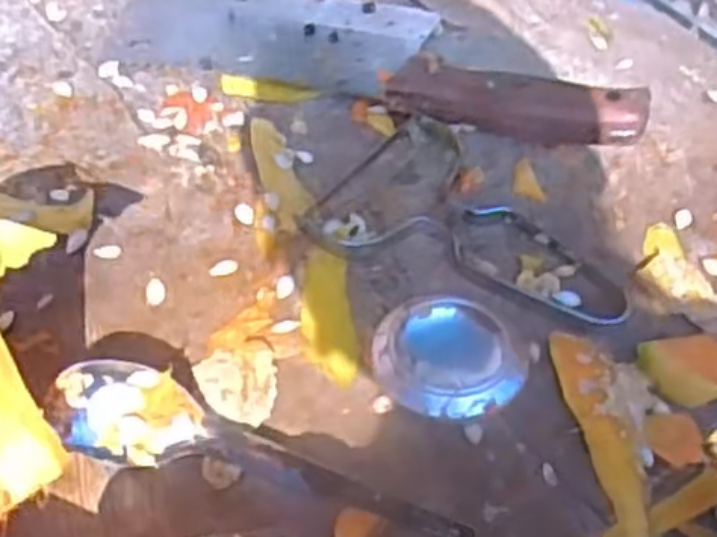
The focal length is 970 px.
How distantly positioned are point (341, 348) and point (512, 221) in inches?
4.10

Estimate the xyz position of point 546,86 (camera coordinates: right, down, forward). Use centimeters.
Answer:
(9.1, -8.8, 46.8)

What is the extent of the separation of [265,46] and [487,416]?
0.817ft

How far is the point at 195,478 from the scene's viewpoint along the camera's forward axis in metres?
0.370

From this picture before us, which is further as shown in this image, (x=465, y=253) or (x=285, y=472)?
(x=465, y=253)

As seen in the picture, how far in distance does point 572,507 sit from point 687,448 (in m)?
0.053

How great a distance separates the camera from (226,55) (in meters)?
0.521

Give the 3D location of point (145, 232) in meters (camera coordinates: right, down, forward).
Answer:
(-0.097, -0.017, 0.448)

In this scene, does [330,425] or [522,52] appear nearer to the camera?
[330,425]

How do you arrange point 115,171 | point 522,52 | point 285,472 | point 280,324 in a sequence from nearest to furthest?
point 285,472 < point 280,324 < point 115,171 < point 522,52

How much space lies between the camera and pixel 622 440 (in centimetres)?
37.8

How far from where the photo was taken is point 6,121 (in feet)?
1.626

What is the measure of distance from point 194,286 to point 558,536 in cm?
18.7

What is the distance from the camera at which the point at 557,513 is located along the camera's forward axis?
1.186 ft

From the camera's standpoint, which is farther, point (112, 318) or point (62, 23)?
point (62, 23)

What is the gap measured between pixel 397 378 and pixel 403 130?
149mm

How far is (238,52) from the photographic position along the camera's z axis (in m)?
0.523

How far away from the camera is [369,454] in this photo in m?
0.372

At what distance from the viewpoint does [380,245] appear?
439mm

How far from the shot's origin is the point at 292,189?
461 millimetres

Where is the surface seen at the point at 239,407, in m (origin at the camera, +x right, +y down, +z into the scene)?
(-0.047, 0.055, 0.384)

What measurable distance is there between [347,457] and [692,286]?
176 mm

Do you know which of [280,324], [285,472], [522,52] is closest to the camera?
[285,472]
